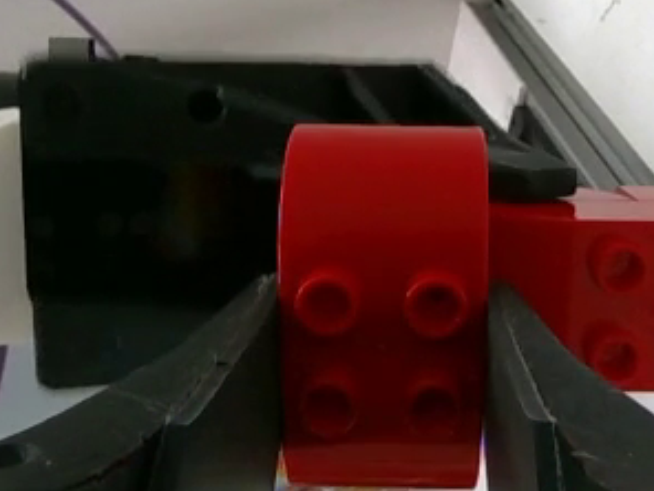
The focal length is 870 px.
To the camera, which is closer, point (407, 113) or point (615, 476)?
point (615, 476)

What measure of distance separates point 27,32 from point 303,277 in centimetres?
78.1

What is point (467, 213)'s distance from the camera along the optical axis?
127 millimetres

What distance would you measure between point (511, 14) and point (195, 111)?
64.2cm

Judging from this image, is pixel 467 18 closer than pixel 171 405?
No

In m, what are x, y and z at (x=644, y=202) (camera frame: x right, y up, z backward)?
(0.061, 0.008, -0.160)

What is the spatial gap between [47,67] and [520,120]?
560mm

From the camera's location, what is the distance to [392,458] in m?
0.136

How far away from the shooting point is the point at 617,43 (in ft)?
1.855

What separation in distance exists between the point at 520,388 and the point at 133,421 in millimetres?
39

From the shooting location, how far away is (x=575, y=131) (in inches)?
24.26

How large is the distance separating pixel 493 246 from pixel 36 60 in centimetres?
11.2

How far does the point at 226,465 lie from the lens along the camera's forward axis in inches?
4.00

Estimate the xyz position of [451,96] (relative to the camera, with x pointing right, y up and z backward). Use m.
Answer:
(0.031, 0.037, -0.209)

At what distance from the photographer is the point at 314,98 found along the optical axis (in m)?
0.216

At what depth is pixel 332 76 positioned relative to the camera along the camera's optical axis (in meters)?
0.217

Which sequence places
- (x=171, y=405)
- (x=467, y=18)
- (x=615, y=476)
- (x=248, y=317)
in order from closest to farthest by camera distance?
(x=615, y=476), (x=171, y=405), (x=248, y=317), (x=467, y=18)

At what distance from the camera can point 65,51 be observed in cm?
20.1

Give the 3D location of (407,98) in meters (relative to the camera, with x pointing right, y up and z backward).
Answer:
(0.021, 0.038, -0.219)

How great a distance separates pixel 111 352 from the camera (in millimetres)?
211

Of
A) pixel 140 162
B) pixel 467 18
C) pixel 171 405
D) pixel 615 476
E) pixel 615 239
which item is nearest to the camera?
pixel 615 476

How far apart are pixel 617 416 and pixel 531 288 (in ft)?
0.211

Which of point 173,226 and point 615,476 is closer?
point 615,476
